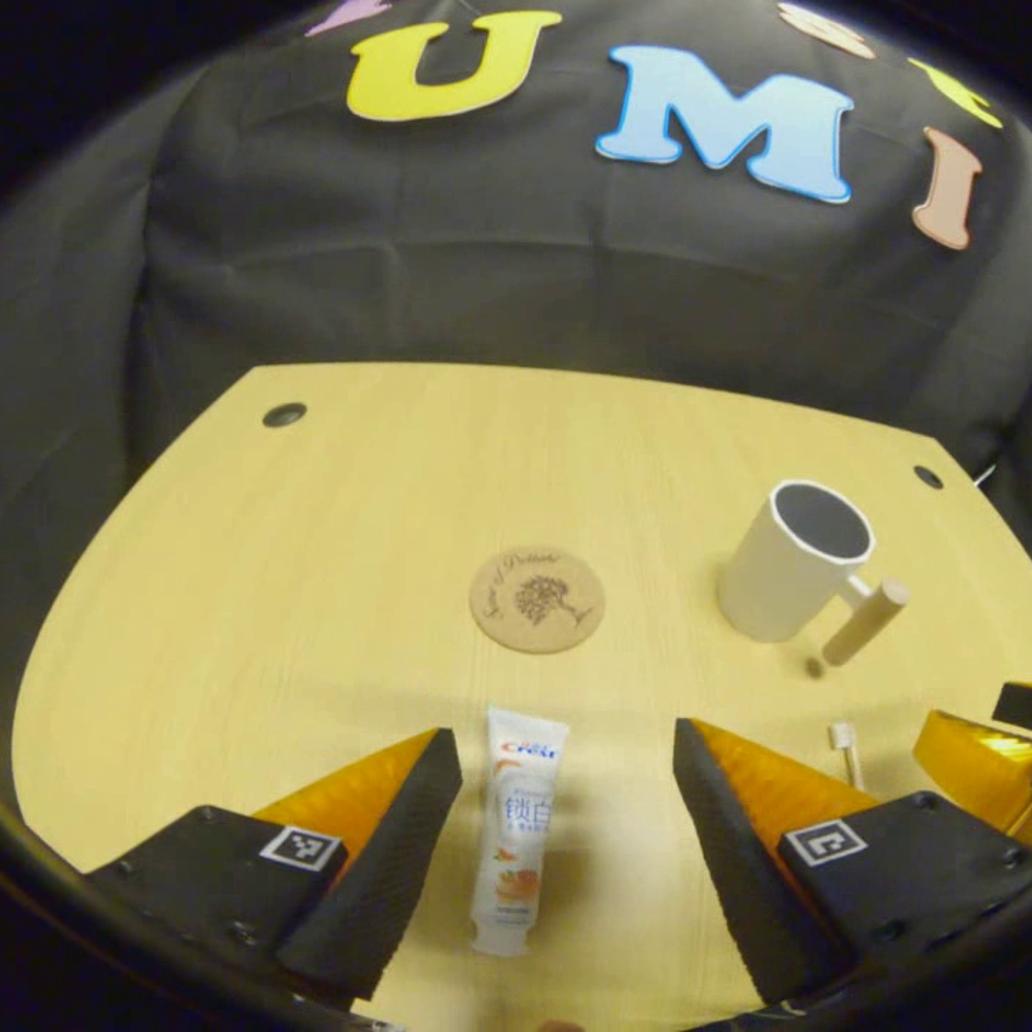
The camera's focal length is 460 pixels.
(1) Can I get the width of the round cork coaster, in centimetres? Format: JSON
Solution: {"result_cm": 9.8}
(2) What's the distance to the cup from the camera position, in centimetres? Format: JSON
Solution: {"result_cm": 24.9}
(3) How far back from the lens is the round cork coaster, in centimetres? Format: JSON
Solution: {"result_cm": 33.1}
